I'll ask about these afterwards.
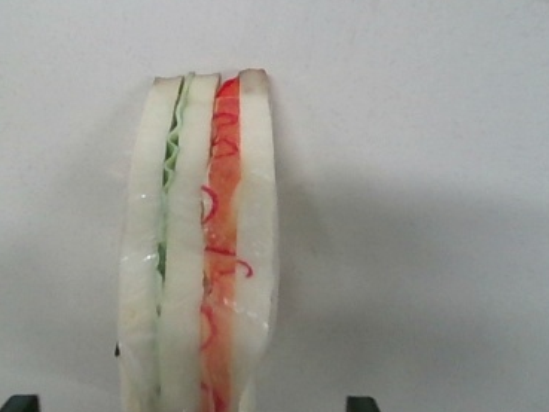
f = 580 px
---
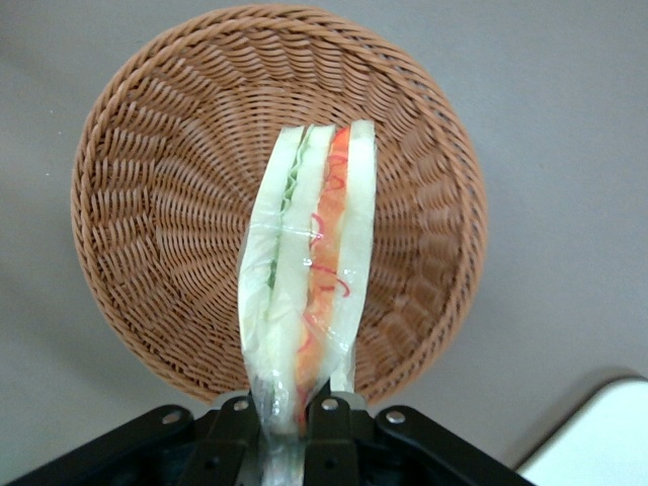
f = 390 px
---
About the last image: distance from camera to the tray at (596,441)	341 millimeters.
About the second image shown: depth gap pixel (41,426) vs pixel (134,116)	129 millimeters.
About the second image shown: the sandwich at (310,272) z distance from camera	147 millimeters.
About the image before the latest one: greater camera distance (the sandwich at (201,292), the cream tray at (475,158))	The cream tray.
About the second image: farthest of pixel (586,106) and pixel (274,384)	Pixel (586,106).
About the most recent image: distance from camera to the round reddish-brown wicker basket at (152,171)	312 millimeters.
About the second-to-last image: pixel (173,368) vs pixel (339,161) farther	Pixel (339,161).
